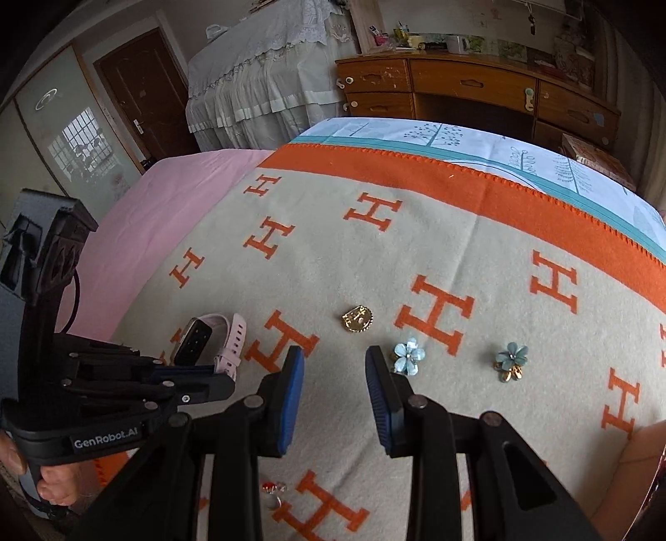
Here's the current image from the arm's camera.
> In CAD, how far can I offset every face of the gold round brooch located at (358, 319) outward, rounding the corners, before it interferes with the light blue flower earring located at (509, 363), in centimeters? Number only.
8
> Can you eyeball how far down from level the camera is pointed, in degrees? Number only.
49
